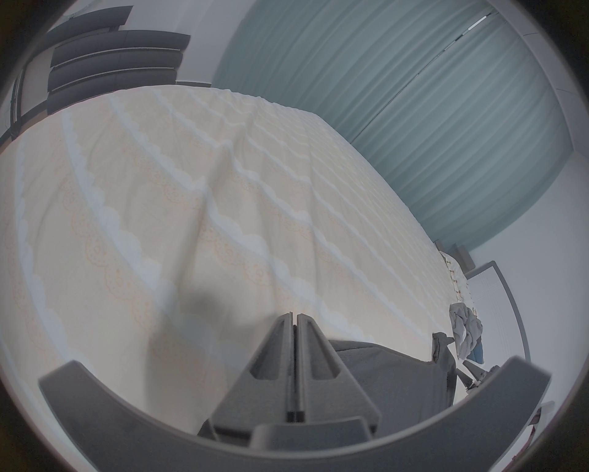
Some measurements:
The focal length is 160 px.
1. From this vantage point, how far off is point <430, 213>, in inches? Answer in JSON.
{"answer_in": 47.8}
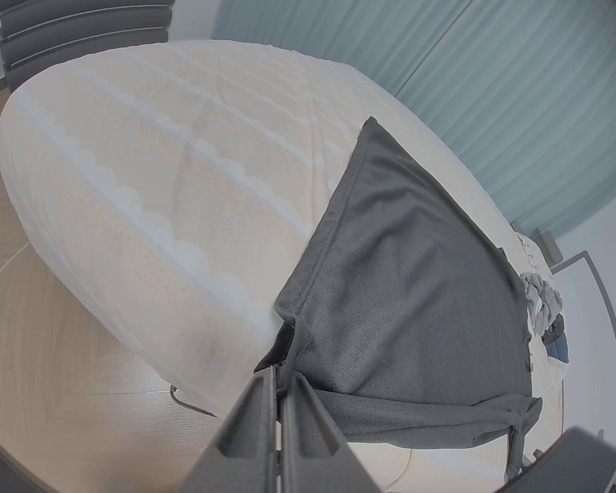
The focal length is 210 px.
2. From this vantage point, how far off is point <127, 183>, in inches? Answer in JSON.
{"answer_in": 4.2}
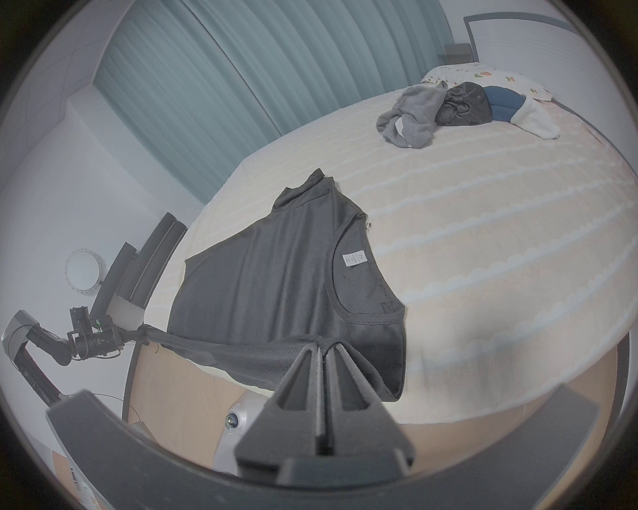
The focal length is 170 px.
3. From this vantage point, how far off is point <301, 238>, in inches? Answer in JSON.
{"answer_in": 12.6}
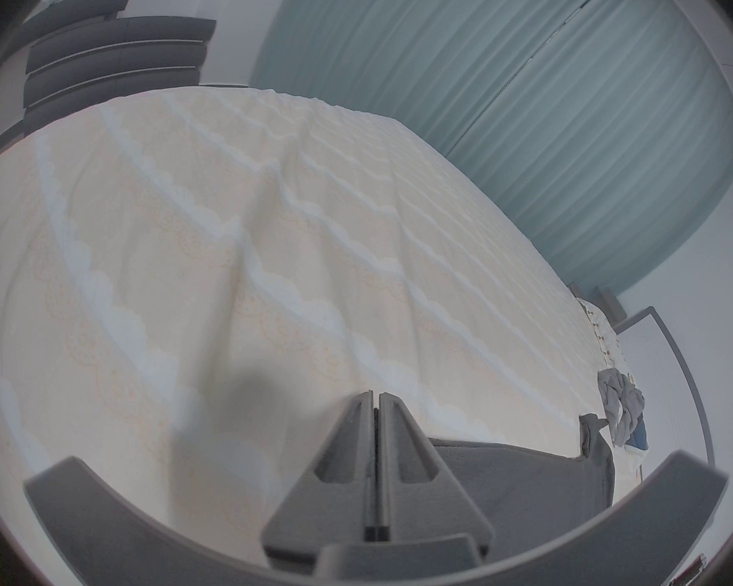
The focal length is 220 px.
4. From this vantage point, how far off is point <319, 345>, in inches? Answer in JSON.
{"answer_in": 4.3}
